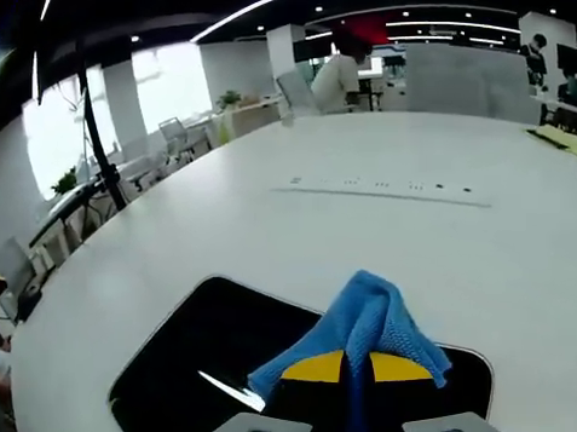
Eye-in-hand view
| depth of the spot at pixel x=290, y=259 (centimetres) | 22.1 |
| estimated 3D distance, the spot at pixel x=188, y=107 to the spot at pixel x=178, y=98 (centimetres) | 28.6 |
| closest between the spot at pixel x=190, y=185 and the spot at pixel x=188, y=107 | spot at pixel x=190, y=185 |
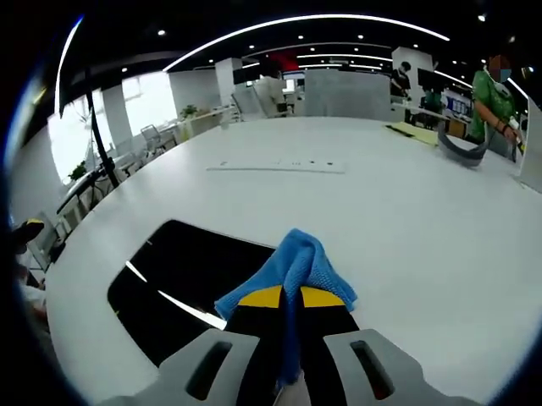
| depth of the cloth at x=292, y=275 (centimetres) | 11.3 |
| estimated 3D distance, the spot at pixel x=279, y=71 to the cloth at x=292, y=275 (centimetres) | 214.6 |
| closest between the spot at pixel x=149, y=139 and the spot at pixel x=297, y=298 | spot at pixel x=297, y=298 |
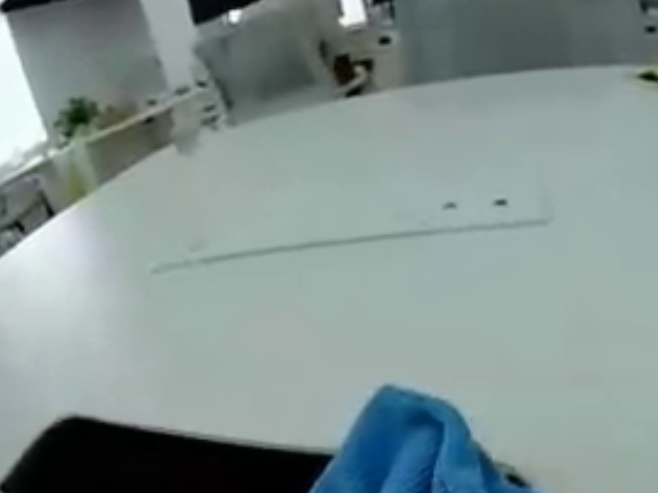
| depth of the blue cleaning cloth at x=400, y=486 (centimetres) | 11.3 |
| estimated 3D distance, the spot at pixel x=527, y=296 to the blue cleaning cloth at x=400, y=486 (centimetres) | 13.5 |
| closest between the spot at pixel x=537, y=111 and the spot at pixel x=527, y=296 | spot at pixel x=527, y=296 |
